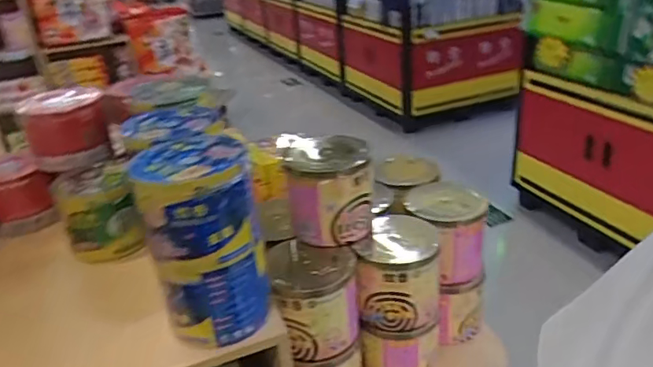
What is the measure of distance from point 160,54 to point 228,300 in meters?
2.228

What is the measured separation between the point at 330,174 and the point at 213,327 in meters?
0.260

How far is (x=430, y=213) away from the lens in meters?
0.884

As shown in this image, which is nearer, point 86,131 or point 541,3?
point 86,131

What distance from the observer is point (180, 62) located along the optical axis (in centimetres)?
280.8

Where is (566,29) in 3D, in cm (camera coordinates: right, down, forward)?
(96.3, -61.8, 214.3)

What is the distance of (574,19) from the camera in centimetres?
213.3

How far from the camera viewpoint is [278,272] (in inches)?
30.19

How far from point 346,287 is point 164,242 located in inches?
10.94

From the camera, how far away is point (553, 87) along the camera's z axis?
2.072 meters

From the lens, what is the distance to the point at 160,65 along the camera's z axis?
2.704 meters

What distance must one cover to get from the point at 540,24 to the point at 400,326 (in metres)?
1.693

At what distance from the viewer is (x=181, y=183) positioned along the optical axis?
1.780 feet

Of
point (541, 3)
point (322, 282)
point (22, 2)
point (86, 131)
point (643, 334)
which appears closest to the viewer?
point (643, 334)

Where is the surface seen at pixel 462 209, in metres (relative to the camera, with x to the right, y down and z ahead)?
(0.224, 0.042, 0.879)

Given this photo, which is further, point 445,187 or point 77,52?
point 77,52

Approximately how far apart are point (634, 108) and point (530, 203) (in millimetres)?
887

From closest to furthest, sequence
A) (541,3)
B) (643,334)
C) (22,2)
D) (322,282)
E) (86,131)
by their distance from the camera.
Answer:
1. (643,334)
2. (322,282)
3. (86,131)
4. (541,3)
5. (22,2)

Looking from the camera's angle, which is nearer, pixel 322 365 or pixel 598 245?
pixel 322 365

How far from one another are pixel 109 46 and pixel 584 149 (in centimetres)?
223.1

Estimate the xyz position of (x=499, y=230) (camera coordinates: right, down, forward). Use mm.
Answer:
(870, 235, 2674)

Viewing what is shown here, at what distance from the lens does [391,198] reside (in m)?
0.941

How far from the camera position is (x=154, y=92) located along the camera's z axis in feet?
2.707
